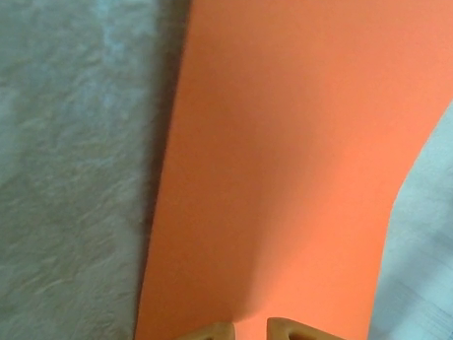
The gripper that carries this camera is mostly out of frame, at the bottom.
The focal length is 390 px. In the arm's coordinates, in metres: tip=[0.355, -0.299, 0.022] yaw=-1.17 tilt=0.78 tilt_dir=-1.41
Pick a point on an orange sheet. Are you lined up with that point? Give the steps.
Orange sheet: at (323, 69)
Where the gripper would land if it went straight down: (243, 332)
Error right in the picture ≈ 0.021 m
Error up in the picture ≈ 0.060 m
Picture right, in the arm's axes = (cos(yaw), sin(yaw)) = (cos(-1.17), sin(-1.17)) = (0.390, -0.921)
Picture up, in the arm's axes = (-sin(yaw), cos(yaw)) = (0.921, 0.390)
Move = error right × picture right + error up × picture up = 0.021 × (0.390, -0.921) + 0.060 × (0.921, 0.390) = (0.063, 0.004) m
New position = tip + move = (0.355, -0.299) + (0.063, 0.004) = (0.418, -0.295) m
Distance to move = √(0.063² + 0.004²) = 0.063 m
Lined up (within 0.02 m)? 0.063 ≥ 0.02, so no
